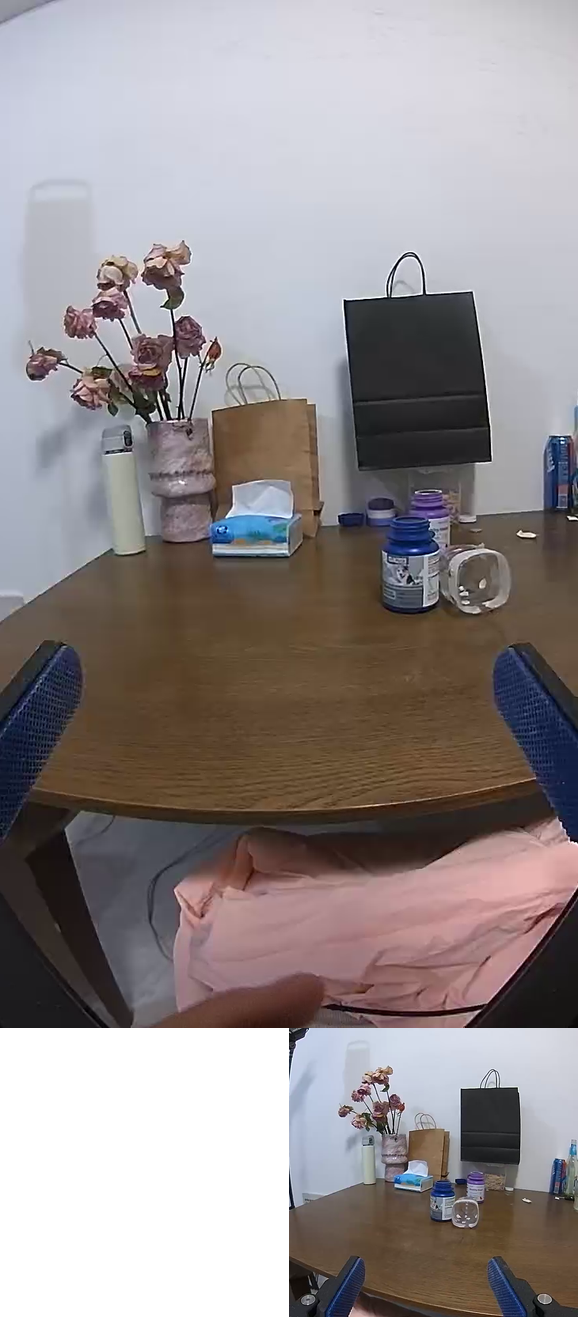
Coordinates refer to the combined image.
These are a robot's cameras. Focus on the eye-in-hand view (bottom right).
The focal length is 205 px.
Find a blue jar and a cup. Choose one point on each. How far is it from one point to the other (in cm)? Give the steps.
Blue jar: at (442, 1205), depth ≈ 51.4 cm
Cup: at (465, 1213), depth ≈ 48.4 cm
Gap in the image plane ≈ 5.7 cm
Depth gap = 51.4 − 48.4 = 3.0 cm
Total distance = √(gap in the image plane² + depth gap²) = √(5.7² + 3.0²) = 6.4 cm
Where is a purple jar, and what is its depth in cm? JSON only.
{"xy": [476, 1187], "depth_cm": 66.9}
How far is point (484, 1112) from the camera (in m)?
0.768
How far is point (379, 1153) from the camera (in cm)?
110.1
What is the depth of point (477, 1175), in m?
0.673
